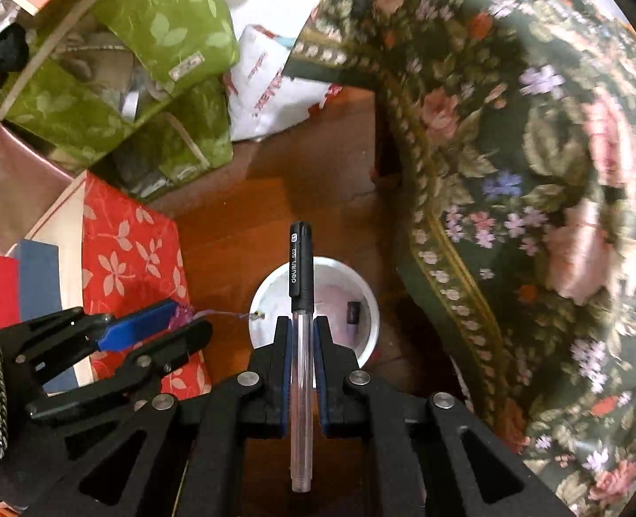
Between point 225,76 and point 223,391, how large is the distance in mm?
781

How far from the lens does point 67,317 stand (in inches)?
4.13

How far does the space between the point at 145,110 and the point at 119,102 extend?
5.7 cm

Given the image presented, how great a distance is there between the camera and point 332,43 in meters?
0.250

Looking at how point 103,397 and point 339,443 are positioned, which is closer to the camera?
point 103,397

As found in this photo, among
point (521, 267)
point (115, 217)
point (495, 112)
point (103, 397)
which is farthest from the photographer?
point (115, 217)

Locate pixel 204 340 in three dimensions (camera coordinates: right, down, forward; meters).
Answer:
(-0.062, 0.045, 0.137)

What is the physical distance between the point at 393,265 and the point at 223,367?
44.9cm

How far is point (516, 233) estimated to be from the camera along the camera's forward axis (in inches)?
5.60

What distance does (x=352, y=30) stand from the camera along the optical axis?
233 mm

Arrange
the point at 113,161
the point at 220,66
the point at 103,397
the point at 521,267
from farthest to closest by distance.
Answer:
1. the point at 113,161
2. the point at 220,66
3. the point at 521,267
4. the point at 103,397

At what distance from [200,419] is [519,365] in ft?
0.670

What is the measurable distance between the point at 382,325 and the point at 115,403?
522mm

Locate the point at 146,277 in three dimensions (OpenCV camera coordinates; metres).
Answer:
(-0.349, 0.040, 0.476)

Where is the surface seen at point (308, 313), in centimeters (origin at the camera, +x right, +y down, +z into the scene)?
(-0.4, 2.6, 12.7)

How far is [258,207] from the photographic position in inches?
25.57

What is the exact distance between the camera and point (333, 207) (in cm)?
62.1

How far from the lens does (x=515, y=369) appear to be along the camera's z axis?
15.2 centimetres

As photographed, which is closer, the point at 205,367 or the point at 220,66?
the point at 220,66

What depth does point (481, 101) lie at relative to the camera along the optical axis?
0.133 m

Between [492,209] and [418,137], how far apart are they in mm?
114

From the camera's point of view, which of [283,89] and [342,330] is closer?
[342,330]

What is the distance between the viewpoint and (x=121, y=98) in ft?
1.039
